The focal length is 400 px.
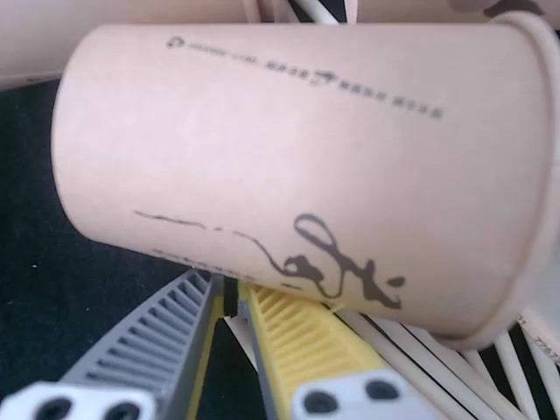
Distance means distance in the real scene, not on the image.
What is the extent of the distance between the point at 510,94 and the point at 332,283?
0.046 meters

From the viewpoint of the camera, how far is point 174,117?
2.93 inches

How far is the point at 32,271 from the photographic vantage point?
133 mm

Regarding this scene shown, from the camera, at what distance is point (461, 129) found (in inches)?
2.65

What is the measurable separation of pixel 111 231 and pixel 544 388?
0.143 meters

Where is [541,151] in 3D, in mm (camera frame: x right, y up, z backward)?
(45, 9, -66)

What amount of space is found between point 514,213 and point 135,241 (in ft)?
0.252

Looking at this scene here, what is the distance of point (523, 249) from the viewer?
0.068 m

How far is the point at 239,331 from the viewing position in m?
0.132

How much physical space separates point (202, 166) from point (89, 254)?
7.9cm

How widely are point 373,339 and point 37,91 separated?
143 millimetres

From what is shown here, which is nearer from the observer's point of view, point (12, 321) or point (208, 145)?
point (208, 145)

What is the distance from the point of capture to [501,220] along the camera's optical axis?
6.7 centimetres

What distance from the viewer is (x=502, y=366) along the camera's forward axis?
0.132m

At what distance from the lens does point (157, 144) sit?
0.246 ft

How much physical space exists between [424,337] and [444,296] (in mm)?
66

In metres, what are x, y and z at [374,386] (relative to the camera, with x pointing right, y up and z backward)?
(0.019, -0.034, -0.074)

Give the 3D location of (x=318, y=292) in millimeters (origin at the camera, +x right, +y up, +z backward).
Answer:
(10, -19, -85)

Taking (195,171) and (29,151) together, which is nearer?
(195,171)

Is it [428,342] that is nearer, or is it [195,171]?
[195,171]

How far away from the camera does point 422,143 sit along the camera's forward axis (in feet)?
0.224
